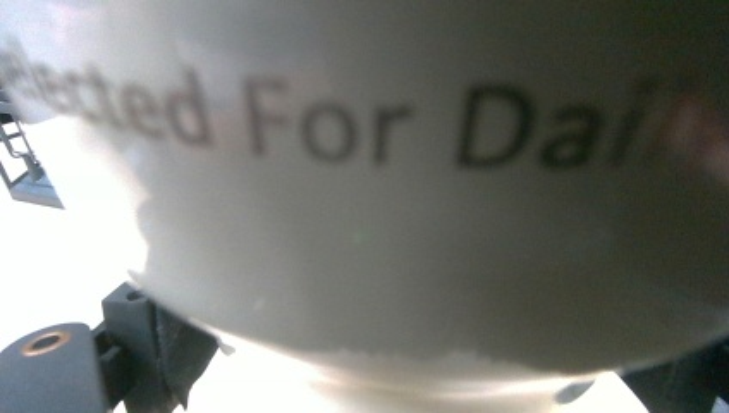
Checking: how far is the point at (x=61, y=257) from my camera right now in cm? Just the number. 31.8
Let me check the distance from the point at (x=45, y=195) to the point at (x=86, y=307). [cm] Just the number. 17.9
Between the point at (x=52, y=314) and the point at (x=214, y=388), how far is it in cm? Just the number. 14.6
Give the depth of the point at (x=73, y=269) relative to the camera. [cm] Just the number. 30.5
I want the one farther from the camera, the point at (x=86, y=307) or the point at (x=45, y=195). point at (x=45, y=195)
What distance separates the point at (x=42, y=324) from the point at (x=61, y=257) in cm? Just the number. 8.2
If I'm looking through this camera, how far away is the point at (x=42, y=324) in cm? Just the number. 25.6
